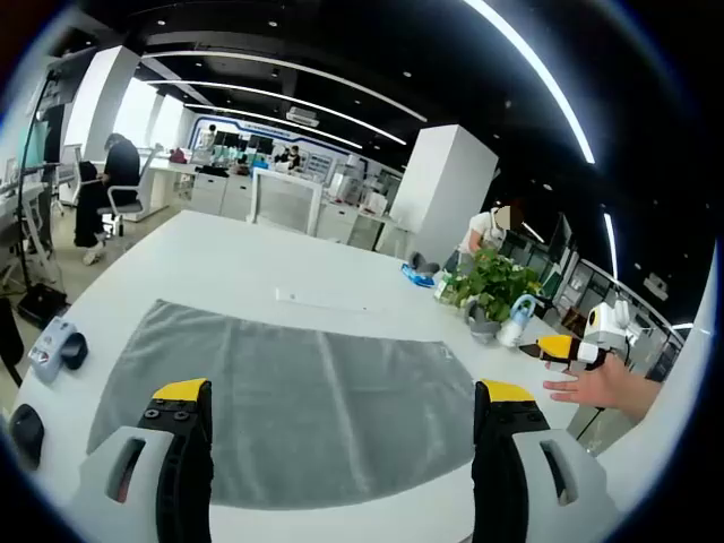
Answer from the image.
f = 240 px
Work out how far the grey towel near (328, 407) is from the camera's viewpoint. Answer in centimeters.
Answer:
Maybe 31.4 cm.
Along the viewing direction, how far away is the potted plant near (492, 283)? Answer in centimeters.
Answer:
Somewhere near 76.5 cm.
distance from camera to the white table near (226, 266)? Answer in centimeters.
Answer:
That's 58.9 cm.
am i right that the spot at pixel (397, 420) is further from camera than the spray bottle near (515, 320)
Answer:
no
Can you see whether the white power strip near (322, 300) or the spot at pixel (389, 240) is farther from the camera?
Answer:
I'd go with the spot at pixel (389, 240).
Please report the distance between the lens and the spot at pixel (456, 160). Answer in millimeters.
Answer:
Estimated at 3157 mm.
